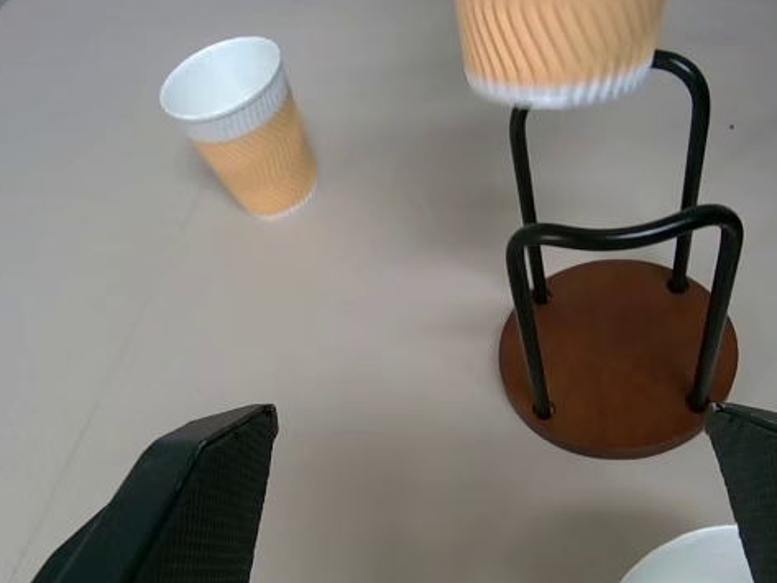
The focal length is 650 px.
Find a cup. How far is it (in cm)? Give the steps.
Location: (260, 140)
Endpoints: (195, 146), (298, 113)
Size in the image = √((298 - 195)² + (146 - 113)²) = 108 px
Actual size ≈ 6.1 cm
Depth = focal length × actual size / size in the image = 650 × 6.1 / 108 = 36.7 cm
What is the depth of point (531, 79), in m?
0.17
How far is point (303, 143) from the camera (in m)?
0.39
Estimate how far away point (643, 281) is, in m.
0.31
